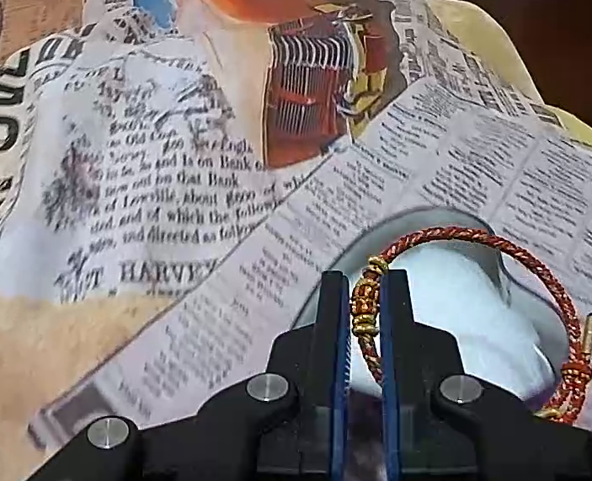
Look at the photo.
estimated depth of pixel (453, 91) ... 335 mm.
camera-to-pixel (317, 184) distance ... 271 mm.
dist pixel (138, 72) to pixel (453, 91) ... 211 mm.
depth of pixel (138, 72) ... 299 mm.
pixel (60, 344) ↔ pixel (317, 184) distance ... 153 mm.
